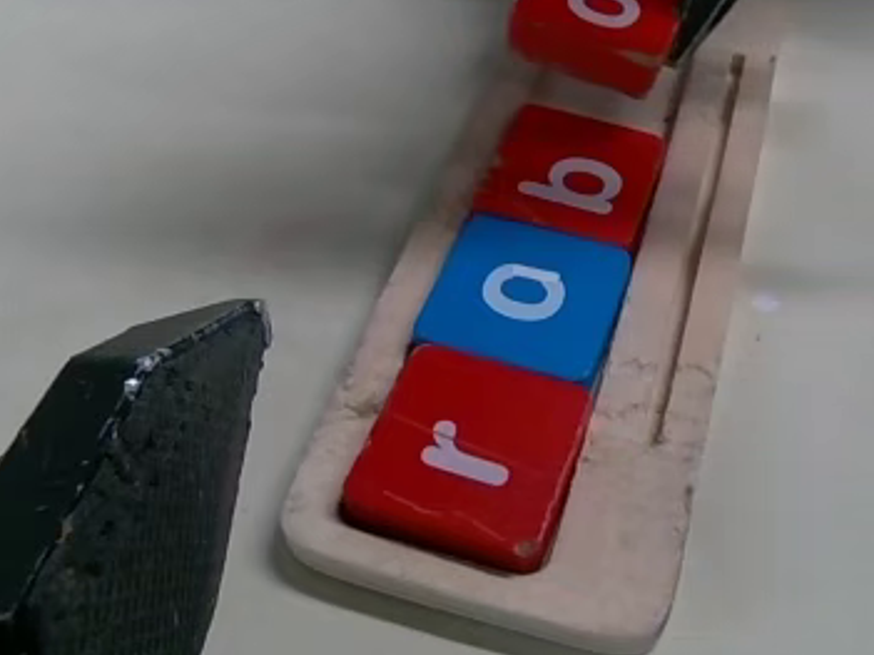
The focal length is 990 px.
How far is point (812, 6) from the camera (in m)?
0.25
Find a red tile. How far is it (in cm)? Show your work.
Position in the image: (466, 461)
Endpoints: (375, 428), (566, 485)
Span in the image = √((566 − 375)² + (485 − 428)²) = 199 px
True span ≈ 3.1 cm
Depth = focal length × true span / span in the image = 990 × 3.1 / 199 = 15.4 cm
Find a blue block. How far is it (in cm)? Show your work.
Position in the image: (526, 297)
Endpoints: (438, 274), (617, 320)
Span in the image = √((617 − 438)² + (320 − 274)²) = 185 px
True span ≈ 3.3 cm
Depth = focal length × true span / span in the image = 990 × 3.3 / 185 = 17.7 cm
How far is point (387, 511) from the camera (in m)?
0.15
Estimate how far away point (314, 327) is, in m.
0.18
